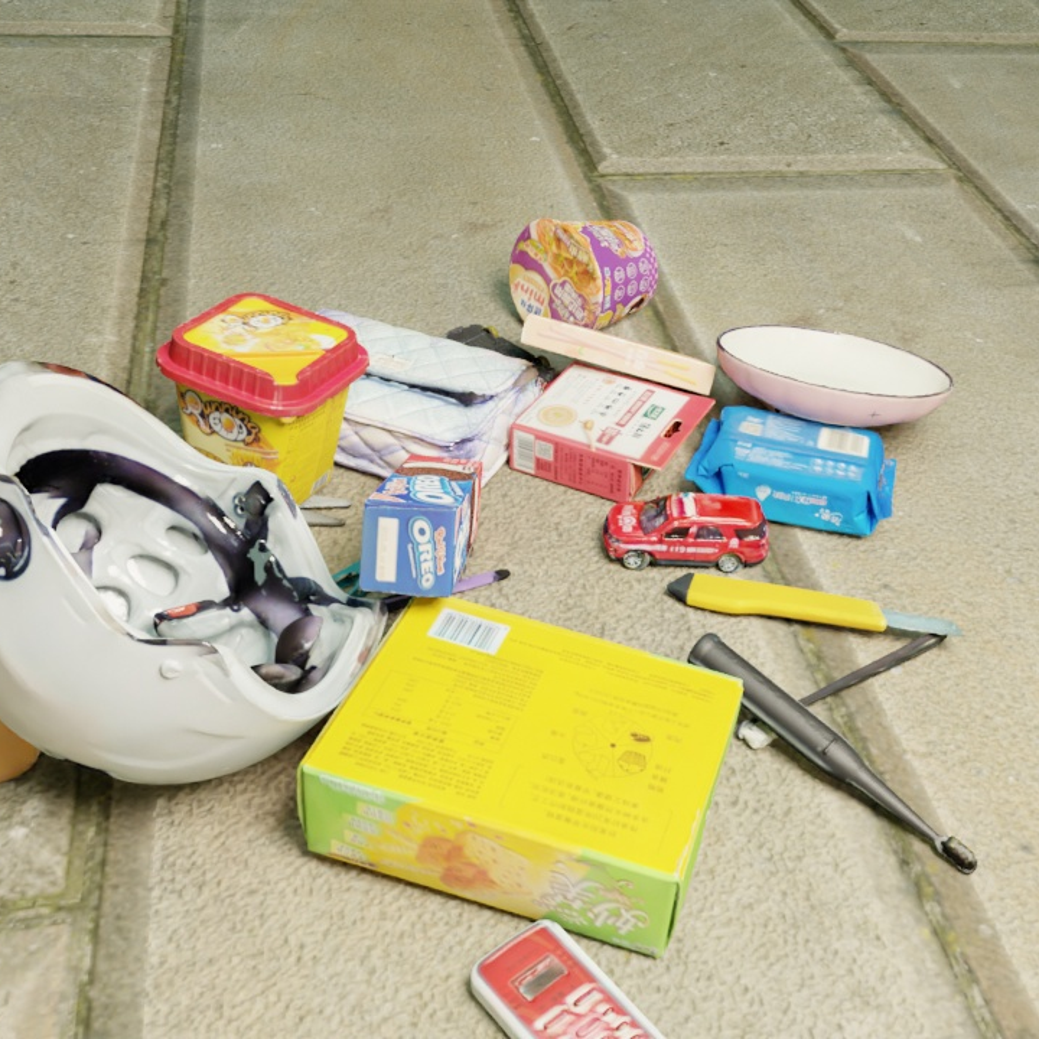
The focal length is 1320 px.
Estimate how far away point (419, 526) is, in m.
0.825
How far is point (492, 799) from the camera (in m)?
0.711
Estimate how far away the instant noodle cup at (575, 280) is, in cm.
118.3
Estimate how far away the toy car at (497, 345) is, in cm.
111.4
